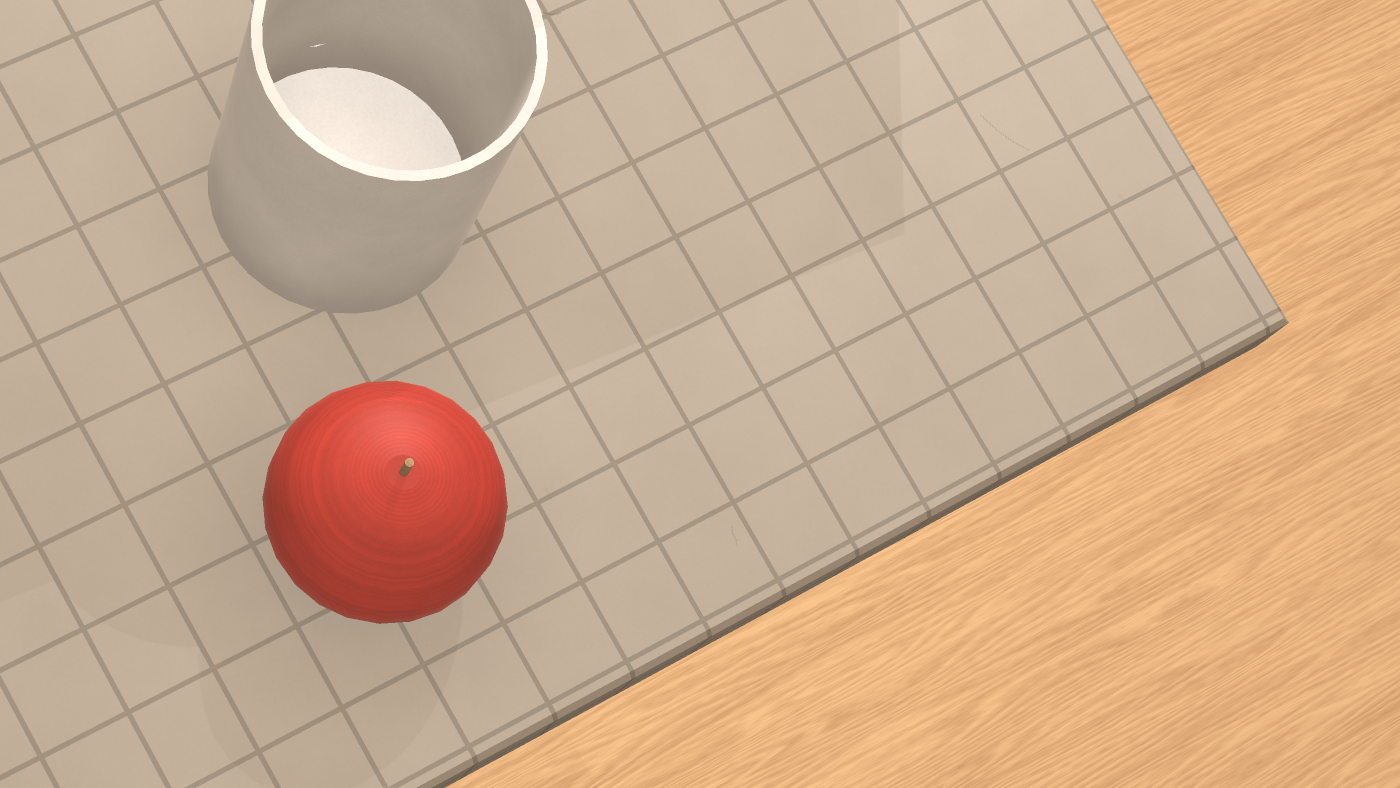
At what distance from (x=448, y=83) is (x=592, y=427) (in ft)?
0.37

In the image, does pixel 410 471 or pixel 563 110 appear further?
pixel 563 110

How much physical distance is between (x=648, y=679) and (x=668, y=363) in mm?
650

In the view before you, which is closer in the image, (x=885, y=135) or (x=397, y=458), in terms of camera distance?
(x=397, y=458)

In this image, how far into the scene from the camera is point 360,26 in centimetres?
92.6

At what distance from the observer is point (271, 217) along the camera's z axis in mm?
886

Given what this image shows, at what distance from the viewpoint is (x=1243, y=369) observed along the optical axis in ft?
5.66

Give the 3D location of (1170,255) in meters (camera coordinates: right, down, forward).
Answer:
(0.152, -0.045, 1.012)

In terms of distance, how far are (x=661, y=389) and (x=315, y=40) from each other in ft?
0.48

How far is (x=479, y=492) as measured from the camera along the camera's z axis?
34.30 inches

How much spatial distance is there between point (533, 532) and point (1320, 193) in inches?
37.12

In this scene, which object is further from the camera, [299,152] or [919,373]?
[919,373]

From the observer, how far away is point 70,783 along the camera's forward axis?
2.876 feet

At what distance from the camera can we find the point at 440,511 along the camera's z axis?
862 mm

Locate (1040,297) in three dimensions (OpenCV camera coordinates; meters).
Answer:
(0.108, -0.031, 0.996)

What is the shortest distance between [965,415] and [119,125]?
10.78 inches

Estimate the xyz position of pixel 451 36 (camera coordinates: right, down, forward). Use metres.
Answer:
(-0.072, -0.104, 0.912)

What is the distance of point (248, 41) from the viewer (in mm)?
840

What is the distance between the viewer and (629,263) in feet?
3.16

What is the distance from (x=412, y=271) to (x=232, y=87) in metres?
0.08

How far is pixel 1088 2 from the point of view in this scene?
1.03 metres
